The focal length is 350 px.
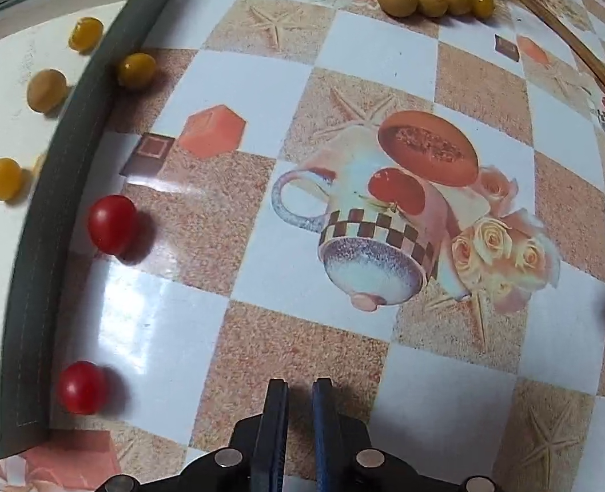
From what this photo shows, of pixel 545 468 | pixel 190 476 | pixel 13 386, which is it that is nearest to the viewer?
pixel 190 476

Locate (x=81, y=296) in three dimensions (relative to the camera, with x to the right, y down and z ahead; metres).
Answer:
(-0.097, 0.019, 0.132)

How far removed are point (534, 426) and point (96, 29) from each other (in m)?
0.32

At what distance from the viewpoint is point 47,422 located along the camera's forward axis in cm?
11.2

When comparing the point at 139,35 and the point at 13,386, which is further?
the point at 139,35

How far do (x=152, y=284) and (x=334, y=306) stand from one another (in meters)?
0.07

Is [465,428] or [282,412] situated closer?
[282,412]

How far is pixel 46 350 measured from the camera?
119mm

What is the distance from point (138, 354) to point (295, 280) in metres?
0.07

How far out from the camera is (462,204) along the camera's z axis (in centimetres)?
15.4

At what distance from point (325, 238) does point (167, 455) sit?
110 millimetres

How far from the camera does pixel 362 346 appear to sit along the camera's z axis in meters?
0.13

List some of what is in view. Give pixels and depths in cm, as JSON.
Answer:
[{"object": "shallow tray", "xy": [34, 250], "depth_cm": 11.1}]

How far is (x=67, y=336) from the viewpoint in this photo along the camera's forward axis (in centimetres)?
12.6

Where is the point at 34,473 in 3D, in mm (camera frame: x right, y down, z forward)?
(-128, 100, 103)

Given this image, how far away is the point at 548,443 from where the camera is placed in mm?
122

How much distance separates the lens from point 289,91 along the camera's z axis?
166 mm

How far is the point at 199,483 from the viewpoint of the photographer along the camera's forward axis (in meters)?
0.06
